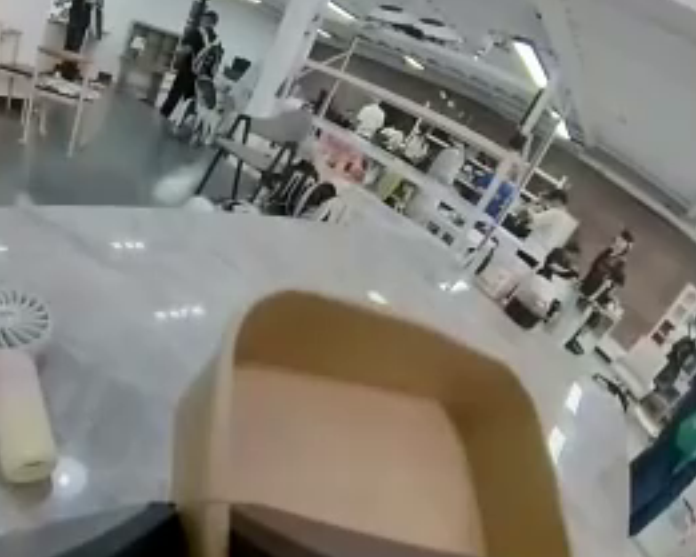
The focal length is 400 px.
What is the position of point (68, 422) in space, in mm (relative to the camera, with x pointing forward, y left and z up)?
(187, 159, -86)

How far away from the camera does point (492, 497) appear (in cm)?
18.3

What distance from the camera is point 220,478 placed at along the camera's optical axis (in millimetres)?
85

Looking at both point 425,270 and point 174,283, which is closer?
point 174,283

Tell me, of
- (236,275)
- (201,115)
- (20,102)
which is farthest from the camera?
(201,115)

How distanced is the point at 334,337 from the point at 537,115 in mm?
2618

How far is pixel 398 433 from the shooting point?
171mm

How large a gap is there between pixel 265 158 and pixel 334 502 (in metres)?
2.46

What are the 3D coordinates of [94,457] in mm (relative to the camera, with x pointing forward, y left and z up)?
(181, 136, -103)

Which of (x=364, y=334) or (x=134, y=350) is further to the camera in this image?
(x=134, y=350)

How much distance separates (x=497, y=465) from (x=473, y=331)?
0.55 meters

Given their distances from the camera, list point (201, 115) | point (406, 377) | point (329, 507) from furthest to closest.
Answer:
point (201, 115) → point (406, 377) → point (329, 507)

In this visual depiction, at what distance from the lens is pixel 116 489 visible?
0.575 ft

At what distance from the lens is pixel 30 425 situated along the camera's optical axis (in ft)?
0.48

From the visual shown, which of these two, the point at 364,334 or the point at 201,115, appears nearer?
the point at 364,334

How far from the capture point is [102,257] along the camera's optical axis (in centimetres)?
33.4

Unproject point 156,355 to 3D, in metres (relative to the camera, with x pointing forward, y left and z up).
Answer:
(0.276, 0.141, -0.059)

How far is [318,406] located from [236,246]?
1.259ft

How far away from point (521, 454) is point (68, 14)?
5198 millimetres

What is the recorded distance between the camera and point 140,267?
14.03 inches

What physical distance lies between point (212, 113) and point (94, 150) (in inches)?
55.70

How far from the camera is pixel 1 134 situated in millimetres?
1902

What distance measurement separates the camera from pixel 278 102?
10.797 ft
